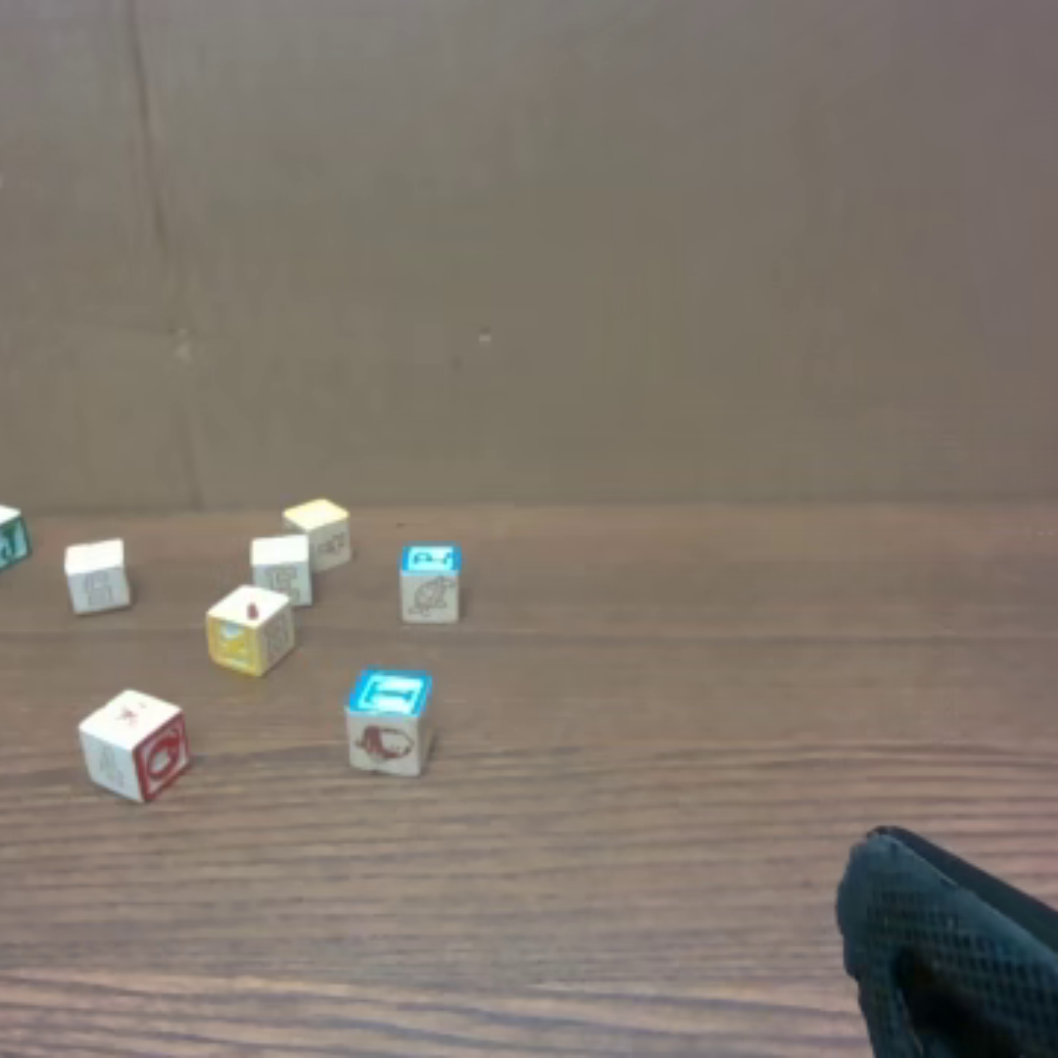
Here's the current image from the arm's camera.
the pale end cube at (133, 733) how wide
1.8 in
